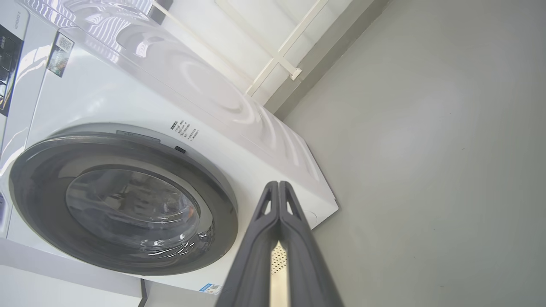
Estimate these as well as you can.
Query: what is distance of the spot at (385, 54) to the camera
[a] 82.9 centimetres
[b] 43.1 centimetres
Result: a
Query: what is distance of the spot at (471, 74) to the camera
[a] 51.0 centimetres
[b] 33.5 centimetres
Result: a
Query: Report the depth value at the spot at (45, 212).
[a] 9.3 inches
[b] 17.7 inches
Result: b
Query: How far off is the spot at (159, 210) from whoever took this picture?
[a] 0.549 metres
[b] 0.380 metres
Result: a
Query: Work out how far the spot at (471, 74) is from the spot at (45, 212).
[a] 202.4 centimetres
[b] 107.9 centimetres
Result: b
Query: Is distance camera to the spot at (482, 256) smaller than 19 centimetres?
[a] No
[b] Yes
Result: a
